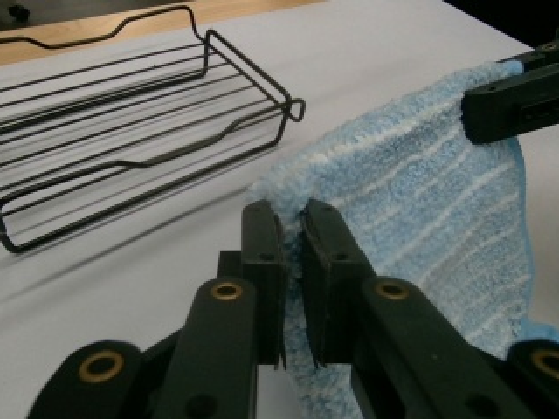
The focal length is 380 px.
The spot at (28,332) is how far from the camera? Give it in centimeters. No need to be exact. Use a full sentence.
The distance from the camera to the spot at (28,332) is 17 cm.
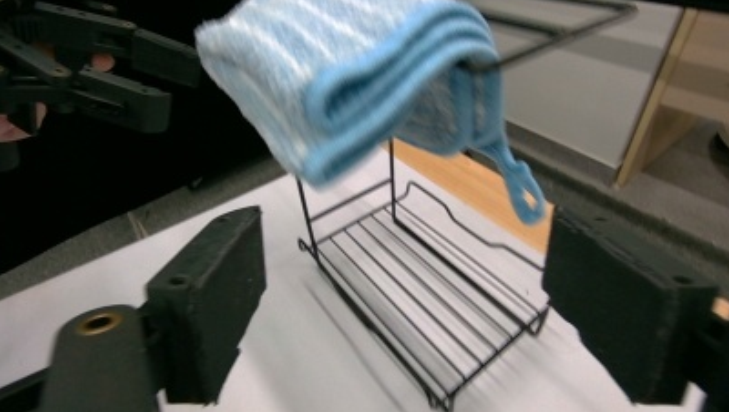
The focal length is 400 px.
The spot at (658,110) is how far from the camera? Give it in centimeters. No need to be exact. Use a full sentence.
The distance from the camera to the spot at (658,110) is 118 cm.
